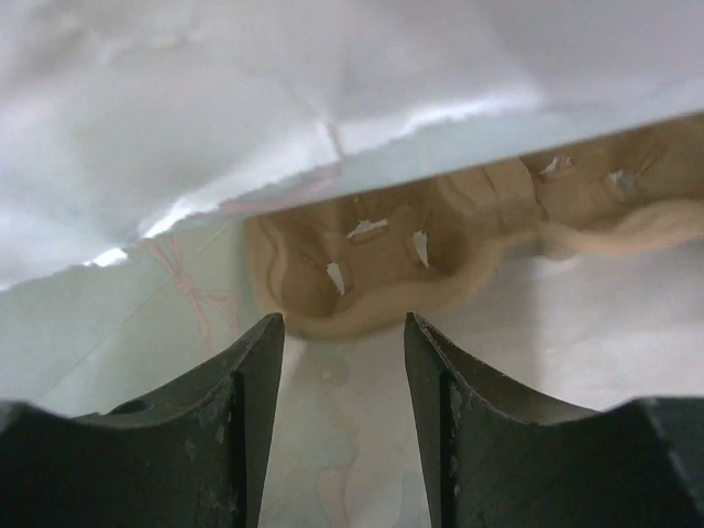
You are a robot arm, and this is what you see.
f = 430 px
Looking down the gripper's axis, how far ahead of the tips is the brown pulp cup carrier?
Depth-wise, along the approach, the brown pulp cup carrier lies in front of the fingers by 37 millimetres.

